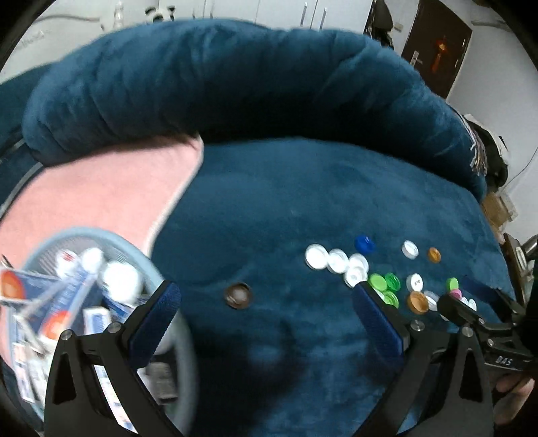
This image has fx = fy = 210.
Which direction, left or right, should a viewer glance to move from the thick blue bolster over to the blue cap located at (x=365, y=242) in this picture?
right
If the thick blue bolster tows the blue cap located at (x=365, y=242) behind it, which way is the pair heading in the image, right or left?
left
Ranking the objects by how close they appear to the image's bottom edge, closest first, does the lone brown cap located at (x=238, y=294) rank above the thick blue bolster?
yes
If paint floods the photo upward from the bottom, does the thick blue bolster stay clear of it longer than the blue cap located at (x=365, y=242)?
yes
